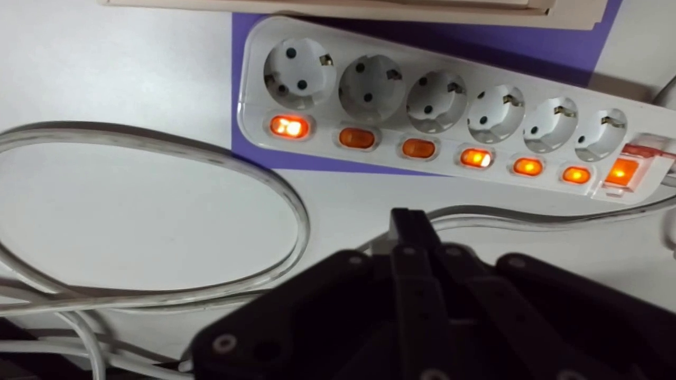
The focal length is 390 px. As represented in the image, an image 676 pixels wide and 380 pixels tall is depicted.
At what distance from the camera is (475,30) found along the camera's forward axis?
0.258 meters

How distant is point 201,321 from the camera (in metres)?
0.326

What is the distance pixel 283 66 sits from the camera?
22.9 centimetres

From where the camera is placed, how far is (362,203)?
305mm

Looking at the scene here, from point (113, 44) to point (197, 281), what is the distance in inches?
7.05

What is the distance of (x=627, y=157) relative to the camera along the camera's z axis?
0.281 meters

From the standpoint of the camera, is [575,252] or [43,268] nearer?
[43,268]

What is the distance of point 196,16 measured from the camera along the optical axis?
225 millimetres

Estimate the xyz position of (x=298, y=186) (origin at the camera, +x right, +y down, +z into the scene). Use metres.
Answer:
(-0.029, -0.002, 0.288)

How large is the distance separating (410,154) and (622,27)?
186mm

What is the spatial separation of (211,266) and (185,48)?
162 mm

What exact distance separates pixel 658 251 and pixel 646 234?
36mm

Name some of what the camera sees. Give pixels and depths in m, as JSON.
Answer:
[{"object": "power strip", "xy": [455, 137], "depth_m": 0.248}]

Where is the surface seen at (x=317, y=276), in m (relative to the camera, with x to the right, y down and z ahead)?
(-0.006, 0.025, 0.112)

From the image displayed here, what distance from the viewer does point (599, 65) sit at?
11.39 inches

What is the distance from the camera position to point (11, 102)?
22.8 cm

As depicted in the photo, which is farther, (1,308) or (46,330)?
(46,330)

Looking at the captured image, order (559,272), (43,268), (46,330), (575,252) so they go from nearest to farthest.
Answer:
(559,272) < (43,268) < (46,330) < (575,252)
